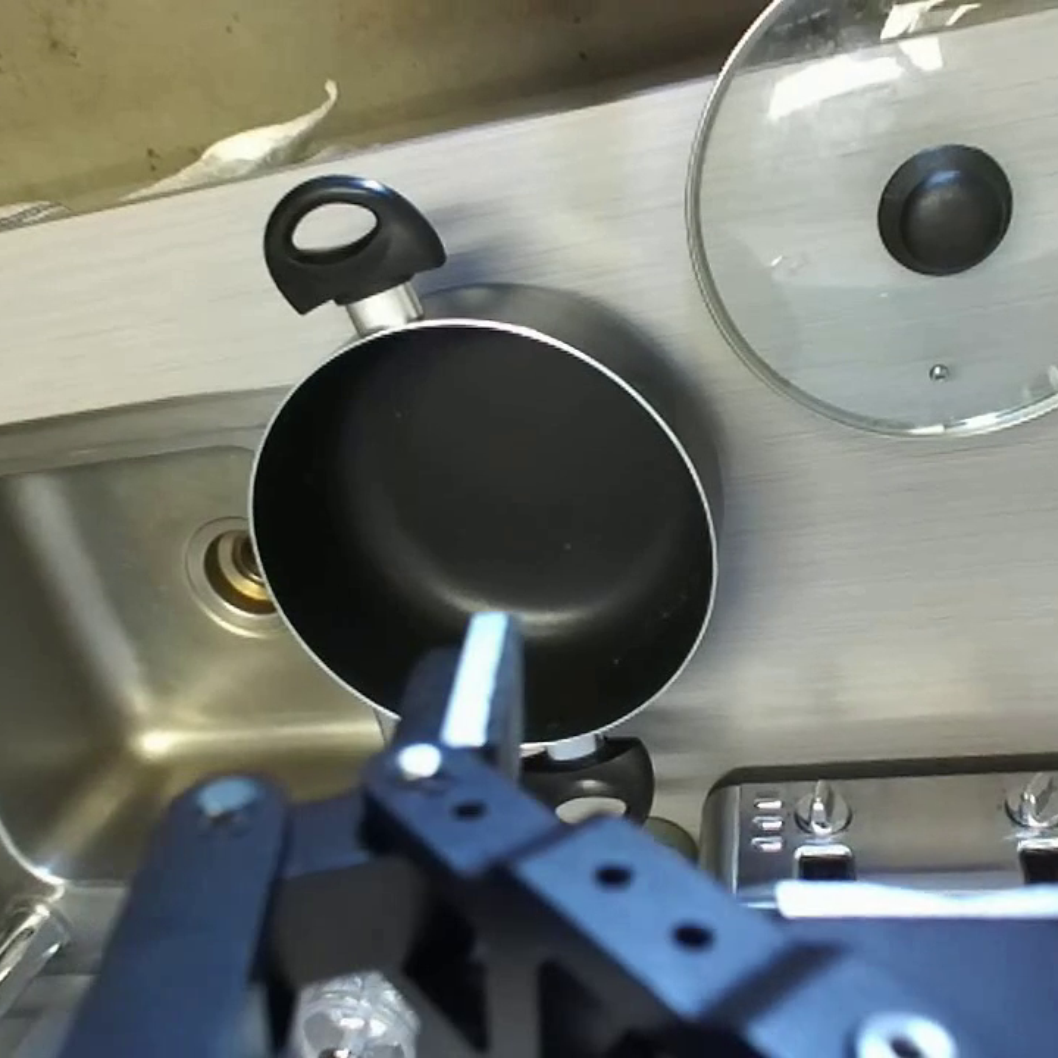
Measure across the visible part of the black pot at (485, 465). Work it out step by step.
Physical size ≈ 25.4 cm
Opposite edges: (363, 697), (572, 296)
Size in the image = √((572 - 363)² + (697 - 296)²) = 452 px
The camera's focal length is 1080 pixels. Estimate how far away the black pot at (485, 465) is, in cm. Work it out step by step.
Distance = focal length × physical size / size in the image = 1080 × 25.4 / 452 = 60.7 cm
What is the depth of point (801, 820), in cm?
67.1
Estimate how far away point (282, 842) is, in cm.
10.3
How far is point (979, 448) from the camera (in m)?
0.597
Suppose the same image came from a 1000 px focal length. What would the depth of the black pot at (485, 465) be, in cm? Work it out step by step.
Distance = focal length × physical size / size in the image = 1000 × 25.4 / 452 = 56.2 cm
